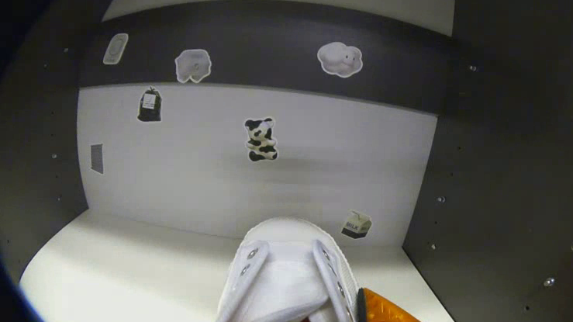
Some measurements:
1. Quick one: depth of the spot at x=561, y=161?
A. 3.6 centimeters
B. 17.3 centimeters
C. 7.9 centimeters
C
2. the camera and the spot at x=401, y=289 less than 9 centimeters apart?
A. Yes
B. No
B
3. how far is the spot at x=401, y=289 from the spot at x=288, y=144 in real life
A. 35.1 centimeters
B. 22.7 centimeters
B
